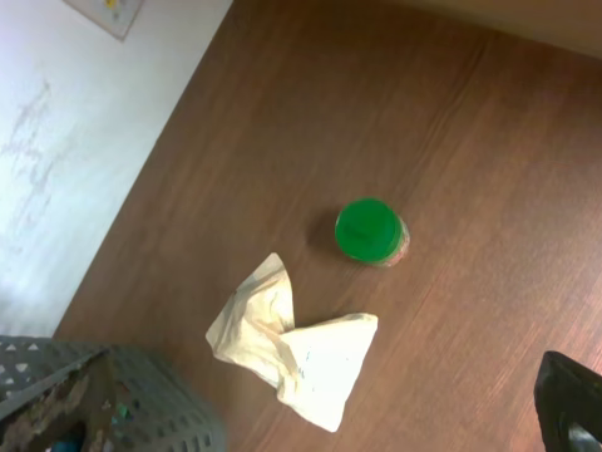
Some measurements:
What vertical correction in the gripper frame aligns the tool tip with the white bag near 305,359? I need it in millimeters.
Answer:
254 millimeters down.
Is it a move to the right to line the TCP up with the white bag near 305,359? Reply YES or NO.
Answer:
NO.
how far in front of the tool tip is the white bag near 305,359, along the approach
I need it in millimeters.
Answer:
279 millimeters.
